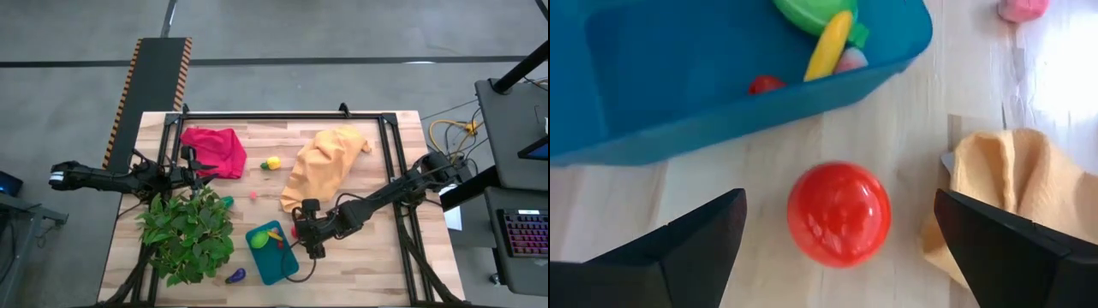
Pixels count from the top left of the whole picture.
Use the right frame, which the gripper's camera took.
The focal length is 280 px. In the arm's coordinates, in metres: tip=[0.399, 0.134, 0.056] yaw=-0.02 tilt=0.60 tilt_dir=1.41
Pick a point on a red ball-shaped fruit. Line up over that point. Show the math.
Red ball-shaped fruit: pixel (839, 215)
Where the gripper would land: (839, 204)
Offset right in the picture ≈ 0.000 m
Offset up in the picture ≈ -0.005 m
Picture right, in the arm's axes = (cos(yaw), sin(yaw)) = (cos(-0.02), sin(-0.02)) = (1.000, -0.020)
Picture up, in the arm's axes = (-sin(yaw), cos(yaw)) = (0.020, 1.000)
Move = offset right × picture right + offset up × picture up = 0.000 × (1.000, -0.020) + (-0.005) × (0.020, 1.000) = (0.000, -0.005) m
New position = tip + move = (0.399, 0.134) + (0.000, -0.005) = (0.399, 0.129) m
Distance to move = √(0.000² + (-0.005)²) = 0.005 m
Lined up before the move (within 0.02 m)? 0.005 < 0.02, so yes
